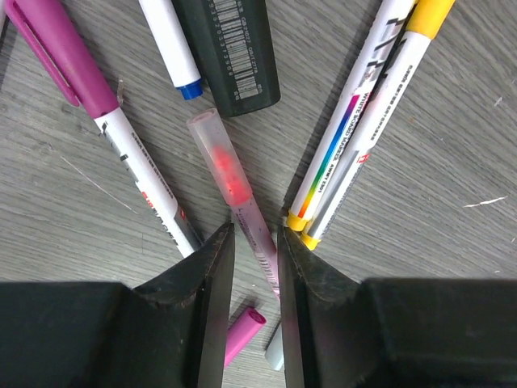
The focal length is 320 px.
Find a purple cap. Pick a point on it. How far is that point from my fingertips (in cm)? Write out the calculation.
Where the fingertips would meet: at (254, 231), depth ≈ 14.9 cm
Purple cap: at (42, 20), depth ≈ 9.2 cm
Ahead = object depth − fingertip depth = 9.2 − 14.9 = -5.7 cm
Right of the fingertips ≈ -6.2 cm
Down from the fingertips ≈ -6.8 cm
Total distance = √(ahead² + right² + down²) = √((-5.7)² + (-6.2)² + (-6.8)²) = 10.8 cm
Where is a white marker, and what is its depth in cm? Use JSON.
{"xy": [158, 11], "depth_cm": 9.7}
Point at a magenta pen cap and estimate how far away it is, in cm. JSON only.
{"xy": [250, 322], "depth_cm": 16.7}
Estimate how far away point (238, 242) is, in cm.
15.4
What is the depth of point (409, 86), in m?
0.13
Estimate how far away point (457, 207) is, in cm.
16.8
